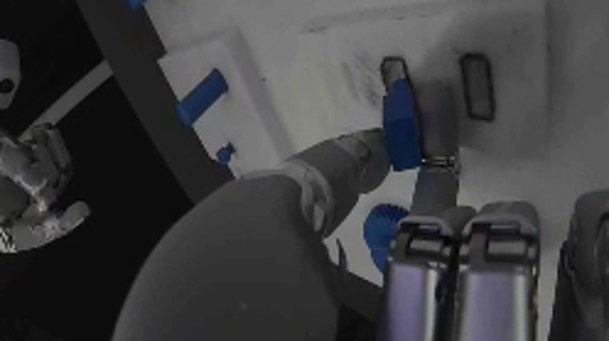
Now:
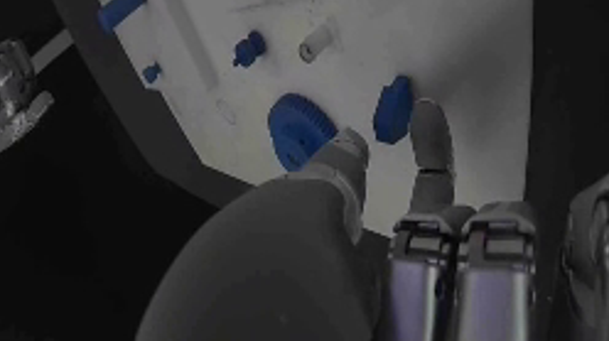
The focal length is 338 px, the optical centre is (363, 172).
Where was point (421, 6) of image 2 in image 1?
[561, 173]
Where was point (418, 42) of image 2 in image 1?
[550, 199]
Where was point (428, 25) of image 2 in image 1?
[564, 189]
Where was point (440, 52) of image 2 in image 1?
[571, 210]
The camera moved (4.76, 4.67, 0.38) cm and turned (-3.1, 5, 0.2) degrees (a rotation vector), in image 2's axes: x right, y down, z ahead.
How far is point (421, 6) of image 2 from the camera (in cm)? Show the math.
In image 1: (561, 173)
Lens distortion: too large to triangulate
Estimated depth ≈ 12.8 cm
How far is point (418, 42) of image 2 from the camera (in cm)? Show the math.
In image 1: (550, 199)
Lens distortion: too large to triangulate
Estimated depth ≈ 14.0 cm
